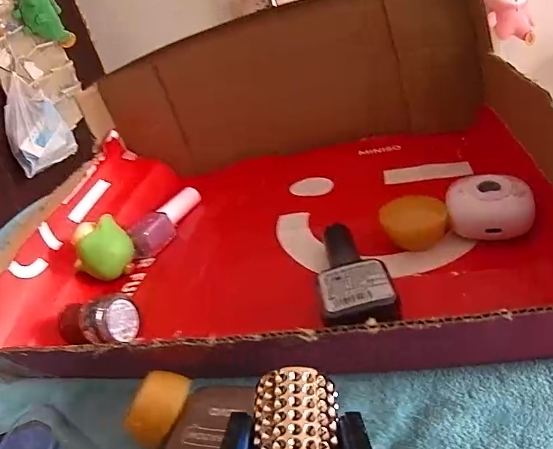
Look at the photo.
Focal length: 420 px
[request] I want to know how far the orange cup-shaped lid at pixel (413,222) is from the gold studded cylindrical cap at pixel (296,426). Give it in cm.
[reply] 14.4 cm.
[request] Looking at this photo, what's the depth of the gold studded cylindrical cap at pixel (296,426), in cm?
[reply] 9.7 cm.
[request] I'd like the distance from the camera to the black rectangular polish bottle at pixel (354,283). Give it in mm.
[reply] 178 mm.
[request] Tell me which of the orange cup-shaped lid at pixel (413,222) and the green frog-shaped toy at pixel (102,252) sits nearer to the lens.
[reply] The orange cup-shaped lid.
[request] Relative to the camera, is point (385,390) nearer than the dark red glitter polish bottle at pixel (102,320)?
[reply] Yes.
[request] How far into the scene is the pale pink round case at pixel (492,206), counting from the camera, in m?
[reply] 0.197 m.
